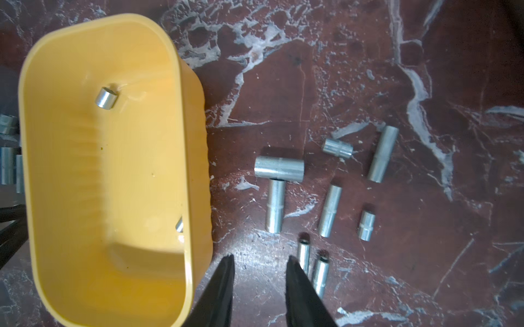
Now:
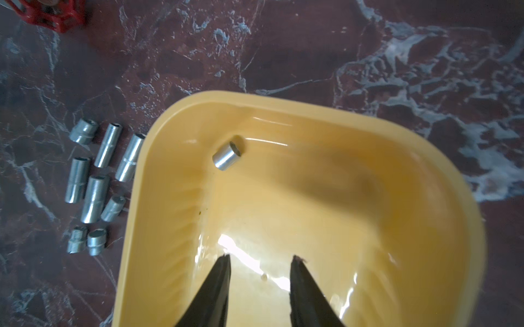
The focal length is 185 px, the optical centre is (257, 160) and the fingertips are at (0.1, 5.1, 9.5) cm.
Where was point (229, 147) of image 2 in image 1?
[103, 90]
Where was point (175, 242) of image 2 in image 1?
[79, 165]
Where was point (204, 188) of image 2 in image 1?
[99, 129]
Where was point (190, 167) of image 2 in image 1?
[76, 109]
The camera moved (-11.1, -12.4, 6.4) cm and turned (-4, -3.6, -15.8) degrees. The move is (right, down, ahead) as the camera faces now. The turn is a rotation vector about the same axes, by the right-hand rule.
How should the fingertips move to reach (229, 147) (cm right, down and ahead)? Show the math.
In image 1: (103, 90)
Lens distortion: small
With the camera's turn undone = (103, 90) rotated by (4, 3.6, 15.8) degrees = (142, 41)
Disparity in y = 41 - 147 = -106 px
Pixels from centre = 41 - 160 = -119 px
Depth = (focal length * move down - pixels from centre * move ahead) / disparity = (185 * (-12.4) - (-119) * 6.4) / (-106) = (-2294 - (-761.6)) / (-106) = -1532.4 / (-106) = 14.5 cm
Right of the camera = (x - centre x) * depth / focal length = (229 - 257) * 14.5 / 185 = -2.2 cm
Down from the camera = (y - centre y) * depth / focal length = (147 - 160) * 14.5 / 185 = -1.0 cm
From the fingertips = (right, down, depth) - fingertips = (-2.2, -1.0, 14.5) - (0.1, 5.1, 9.5) = (-2.3, -6.1, 5.0) cm
Between the fingers? no
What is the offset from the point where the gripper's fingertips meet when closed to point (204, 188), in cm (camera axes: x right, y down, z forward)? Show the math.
In image 1: (99, 129)
Lens distortion: small
With the camera's turn undone = (99, 129) rotated by (4, 3.6, 15.8) degrees = (130, 78)
Disparity in y = 78 - 188 = -110 px
Pixels from centre = 78 - 160 = -82 px
Depth = (focal length * move down - pixels from centre * move ahead) / disparity = (185 * (-12.4) - (-82) * 6.4) / (-110) = (-2294 - (-524.8)) / (-110) = -1769.2 / (-110) = 16.1 cm
Right of the camera = (x - centre x) * depth / focal length = (204 - 257) * 16.1 / 185 = -4.6 cm
Down from the camera = (y - centre y) * depth / focal length = (188 - 160) * 16.1 / 185 = 2.4 cm
From the fingertips = (right, down, depth) - fingertips = (-4.6, 2.4, 16.1) - (0.1, 5.1, 9.5) = (-4.7, -2.7, 6.6) cm
Between the fingers? no
